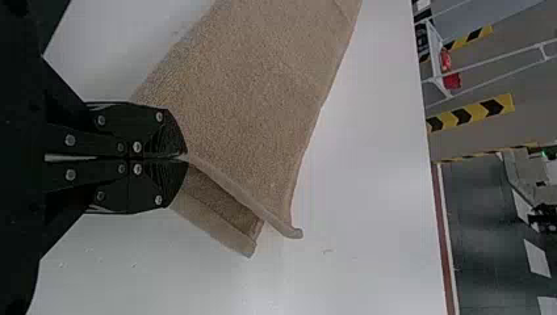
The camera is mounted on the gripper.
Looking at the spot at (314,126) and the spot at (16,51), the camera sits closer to the spot at (16,51).
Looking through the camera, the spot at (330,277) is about 31.4 cm away.
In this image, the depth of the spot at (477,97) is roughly 204.6 cm.
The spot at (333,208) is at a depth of 34.4 cm.
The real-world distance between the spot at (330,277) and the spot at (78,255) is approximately 23.9 cm.
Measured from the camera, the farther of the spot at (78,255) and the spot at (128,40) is the spot at (128,40).
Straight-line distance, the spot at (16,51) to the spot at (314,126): 28.3 cm.
